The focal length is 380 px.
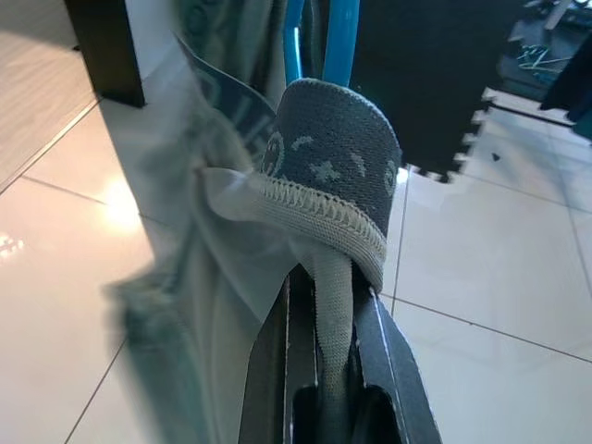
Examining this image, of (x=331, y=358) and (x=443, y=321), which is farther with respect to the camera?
(x=443, y=321)

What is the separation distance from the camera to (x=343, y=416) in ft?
0.219

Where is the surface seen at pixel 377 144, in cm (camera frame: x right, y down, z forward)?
(1.7, -1.6, 8.1)

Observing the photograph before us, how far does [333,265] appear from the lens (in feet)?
0.237

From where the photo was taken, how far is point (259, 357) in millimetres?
71

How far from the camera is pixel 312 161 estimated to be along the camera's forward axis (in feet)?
0.254

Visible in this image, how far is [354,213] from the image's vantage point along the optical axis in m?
0.074

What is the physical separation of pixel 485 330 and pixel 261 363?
1086 mm

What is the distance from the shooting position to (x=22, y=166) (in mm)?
1013

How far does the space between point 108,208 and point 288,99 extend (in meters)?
1.029

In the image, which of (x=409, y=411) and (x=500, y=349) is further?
(x=500, y=349)

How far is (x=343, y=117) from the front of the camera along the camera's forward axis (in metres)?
0.079

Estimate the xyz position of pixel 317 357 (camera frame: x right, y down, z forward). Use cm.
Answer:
(0.3, 2.5, 6.8)

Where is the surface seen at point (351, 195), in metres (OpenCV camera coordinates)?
(0.010, -0.005, 0.075)

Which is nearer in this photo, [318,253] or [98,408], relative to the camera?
[318,253]

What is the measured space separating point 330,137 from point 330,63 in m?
0.021

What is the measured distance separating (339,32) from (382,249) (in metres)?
0.049

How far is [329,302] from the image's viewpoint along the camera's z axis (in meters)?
0.071

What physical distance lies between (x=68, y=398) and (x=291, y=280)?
2.900 feet

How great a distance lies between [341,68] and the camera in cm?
8.6

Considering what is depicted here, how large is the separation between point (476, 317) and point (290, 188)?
1088 mm
